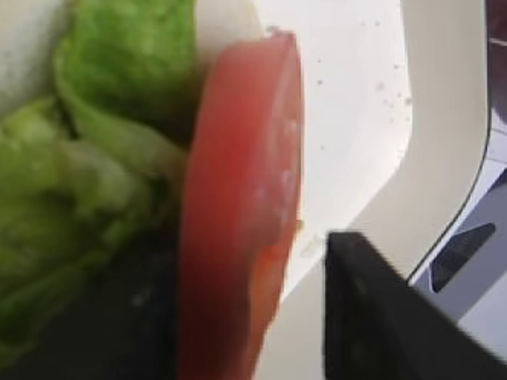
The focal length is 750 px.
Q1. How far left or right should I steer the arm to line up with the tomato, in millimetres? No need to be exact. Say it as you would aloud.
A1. two millimetres left

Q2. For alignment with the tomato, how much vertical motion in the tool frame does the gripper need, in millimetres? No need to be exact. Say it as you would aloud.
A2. twenty-two millimetres up

